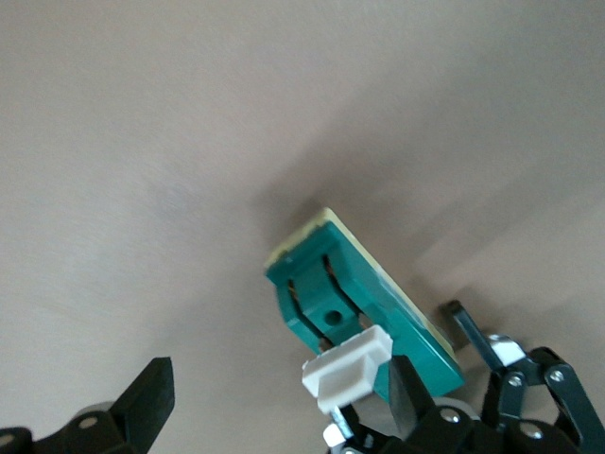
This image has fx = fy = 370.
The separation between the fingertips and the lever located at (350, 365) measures 1.3 inches.
